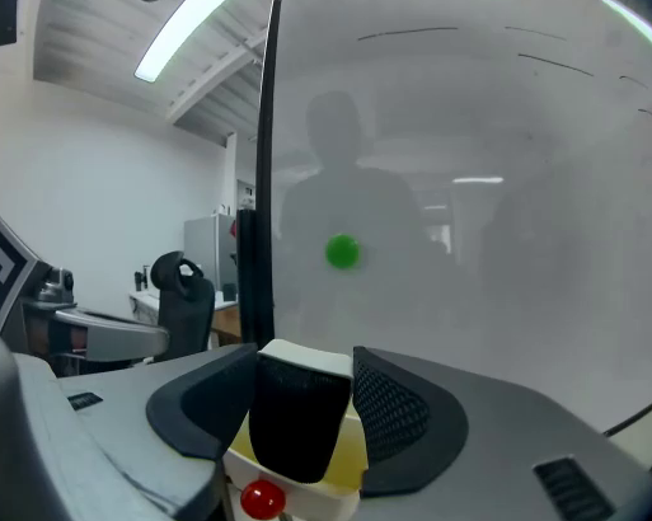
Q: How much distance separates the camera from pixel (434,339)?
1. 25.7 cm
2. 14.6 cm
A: 2.
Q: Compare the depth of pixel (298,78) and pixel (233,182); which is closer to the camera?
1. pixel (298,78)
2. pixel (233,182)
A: 1.
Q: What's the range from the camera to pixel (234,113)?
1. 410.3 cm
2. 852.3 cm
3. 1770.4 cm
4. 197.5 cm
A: 4.
